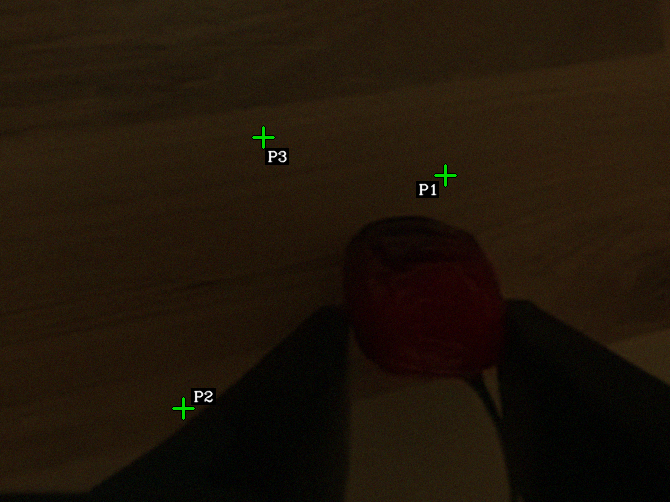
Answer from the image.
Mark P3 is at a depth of 107 millimeters.
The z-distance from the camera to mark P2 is 109 millimeters.
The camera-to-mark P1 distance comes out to 114 millimeters.
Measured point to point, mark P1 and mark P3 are 27 millimeters apart.
